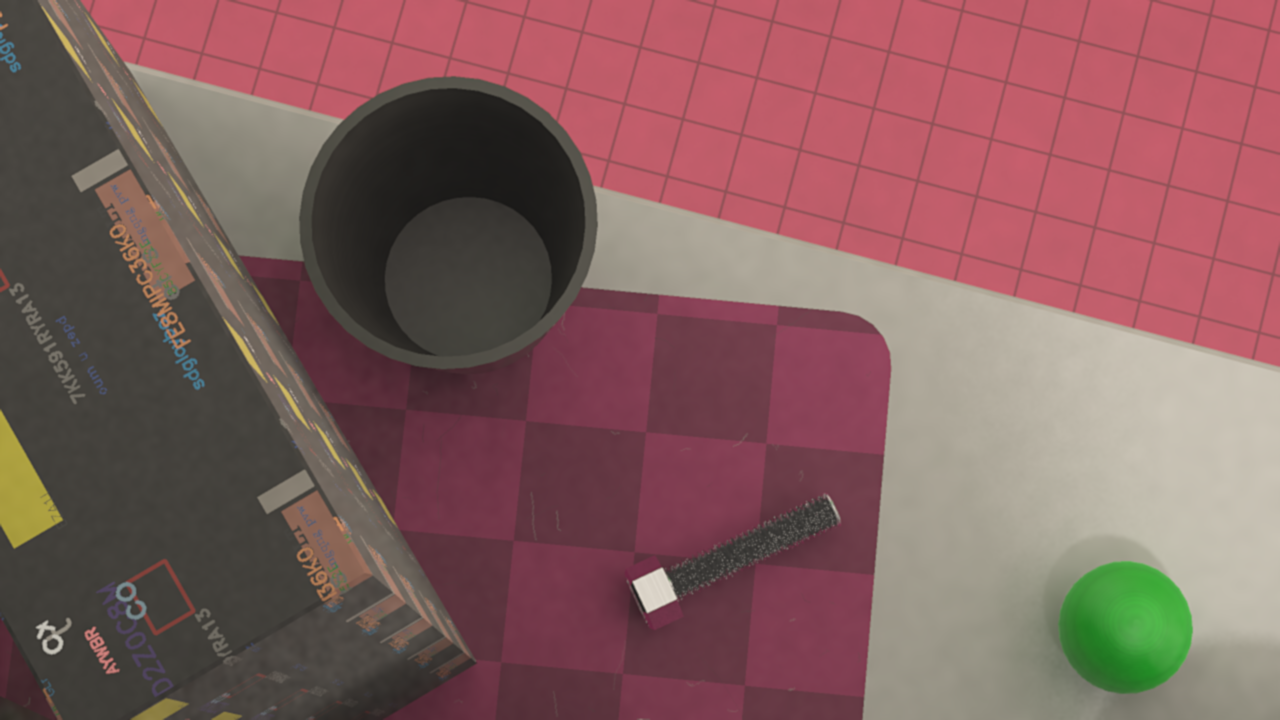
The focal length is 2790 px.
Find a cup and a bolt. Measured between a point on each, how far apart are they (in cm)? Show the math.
Cup: at (449, 224), depth ≈ 76.0 cm
Bolt: at (741, 551), depth ≈ 73.8 cm
Gap across the image ≈ 11.8 cm
Depth gap = 76.0 − 73.8 = 2.2 cm
Total distance = √(gap across the image² + depth gap²) = √(11.8² + 2.2²) = 12.0 cm
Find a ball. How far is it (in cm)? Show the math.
Location: (1125, 627)
Edge pixels: (1078, 580), (1172, 674)
Apparent span = √((1172 − 1078)² + (674 − 580)²) = 133 px
Real span ≈ 3.4 cm
Depth = focal length × real span ÷ apparent span = 2790 × 3.4 ÷ 133 = 71.3 cm
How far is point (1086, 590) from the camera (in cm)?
72.1
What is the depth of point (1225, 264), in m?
1.690
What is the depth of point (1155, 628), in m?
0.712
